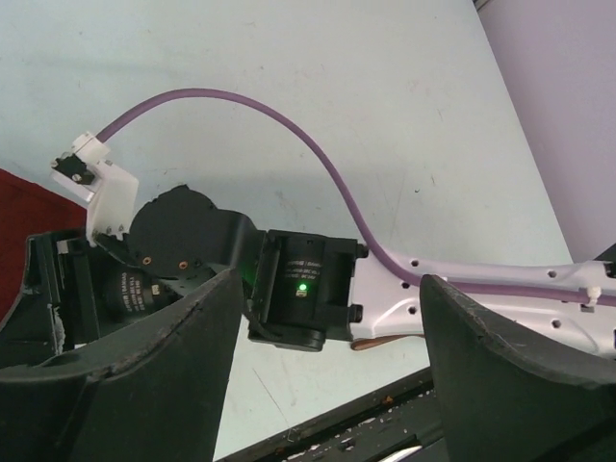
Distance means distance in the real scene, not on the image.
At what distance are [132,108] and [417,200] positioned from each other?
1.356ft

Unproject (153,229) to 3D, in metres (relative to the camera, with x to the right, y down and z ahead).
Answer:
(-0.089, -0.001, 0.245)

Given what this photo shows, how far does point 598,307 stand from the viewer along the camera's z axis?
0.252 m

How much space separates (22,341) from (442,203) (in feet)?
1.871

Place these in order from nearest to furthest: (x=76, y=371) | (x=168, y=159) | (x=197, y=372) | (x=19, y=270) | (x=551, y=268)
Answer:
(x=76, y=371) < (x=197, y=372) < (x=551, y=268) < (x=19, y=270) < (x=168, y=159)

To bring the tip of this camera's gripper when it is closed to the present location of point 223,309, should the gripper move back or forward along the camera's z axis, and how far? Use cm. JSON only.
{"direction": "back", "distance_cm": 2.1}

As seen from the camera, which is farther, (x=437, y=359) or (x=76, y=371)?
(x=437, y=359)

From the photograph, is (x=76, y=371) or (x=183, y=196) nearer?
(x=76, y=371)

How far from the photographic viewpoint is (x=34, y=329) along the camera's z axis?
0.956ft

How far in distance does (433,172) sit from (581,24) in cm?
45.5

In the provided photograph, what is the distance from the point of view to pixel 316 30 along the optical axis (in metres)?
0.645

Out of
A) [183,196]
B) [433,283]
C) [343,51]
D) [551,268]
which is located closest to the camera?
[433,283]

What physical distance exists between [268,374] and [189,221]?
27.1 centimetres

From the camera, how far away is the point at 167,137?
48.5 centimetres

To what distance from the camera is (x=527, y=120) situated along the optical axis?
0.865 meters

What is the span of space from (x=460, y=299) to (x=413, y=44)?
0.754m

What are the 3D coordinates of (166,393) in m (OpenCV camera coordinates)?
(-0.029, 0.033, 0.086)

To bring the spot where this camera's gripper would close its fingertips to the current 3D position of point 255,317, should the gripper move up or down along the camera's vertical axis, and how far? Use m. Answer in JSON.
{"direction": "down", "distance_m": 0.041}

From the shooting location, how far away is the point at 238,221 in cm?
24.1

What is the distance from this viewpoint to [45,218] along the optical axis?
1.259ft

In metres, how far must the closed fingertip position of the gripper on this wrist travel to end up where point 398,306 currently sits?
0.143

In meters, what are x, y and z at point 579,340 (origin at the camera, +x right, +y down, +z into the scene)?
(0.170, 0.068, 0.247)

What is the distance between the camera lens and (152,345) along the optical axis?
0.276ft

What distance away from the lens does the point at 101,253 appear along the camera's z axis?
11.80 inches

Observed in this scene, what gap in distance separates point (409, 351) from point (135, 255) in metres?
0.420

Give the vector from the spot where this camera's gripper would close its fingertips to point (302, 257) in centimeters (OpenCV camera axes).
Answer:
(-1.1, 0.1, 15.2)

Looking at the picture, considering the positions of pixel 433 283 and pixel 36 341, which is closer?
pixel 433 283
